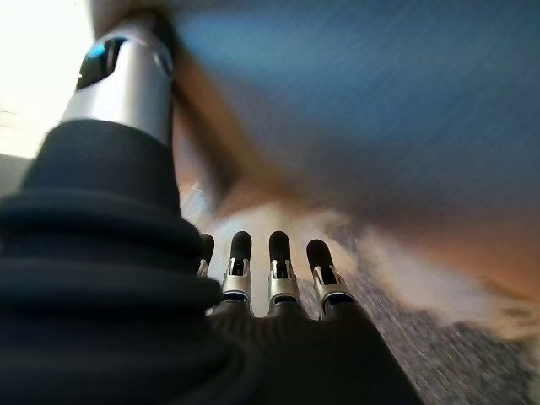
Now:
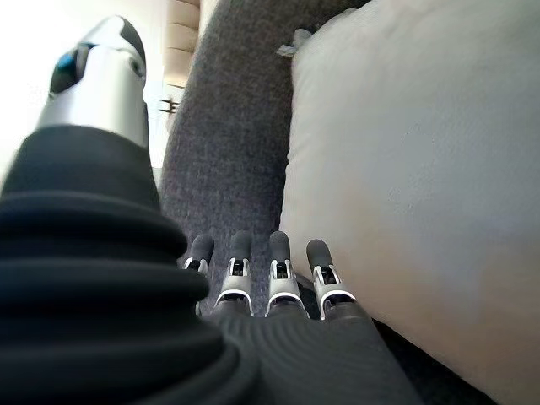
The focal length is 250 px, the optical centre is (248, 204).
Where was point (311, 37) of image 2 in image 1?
out of view
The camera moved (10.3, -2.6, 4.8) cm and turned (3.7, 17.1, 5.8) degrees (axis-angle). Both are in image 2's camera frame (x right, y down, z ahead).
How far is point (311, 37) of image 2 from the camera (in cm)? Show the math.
Match in image 1: out of view, so can't triangulate
Estimated depth ≈ 28.0 cm
